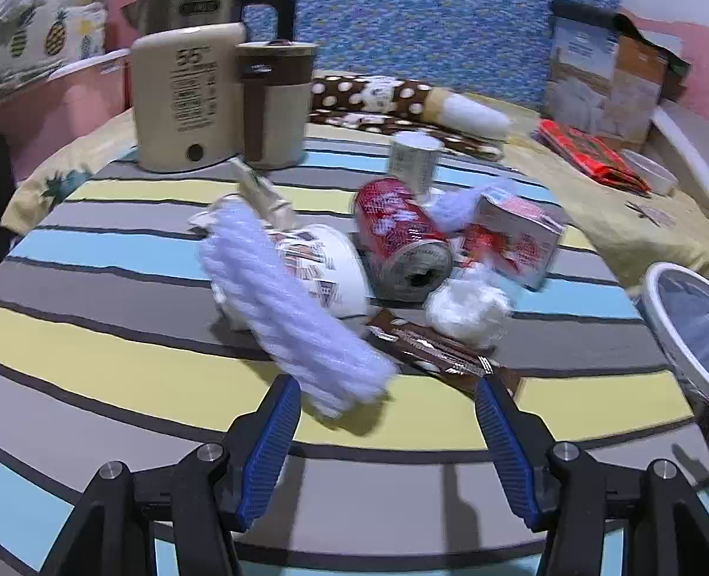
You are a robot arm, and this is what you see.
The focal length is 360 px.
the spot at [334, 385] distance from lens - 14.9 centimeters
the spot at [324, 555] distance from lens - 11.4 centimeters
closer to viewer the spot at [632, 147] vs the spot at [506, 157] - The spot at [506, 157]
the spot at [530, 405] depth from viewpoint - 17.7 centimeters
the spot at [291, 563] camera range - 11.0 centimeters
depth to the spot at [105, 189] - 31.7 centimeters
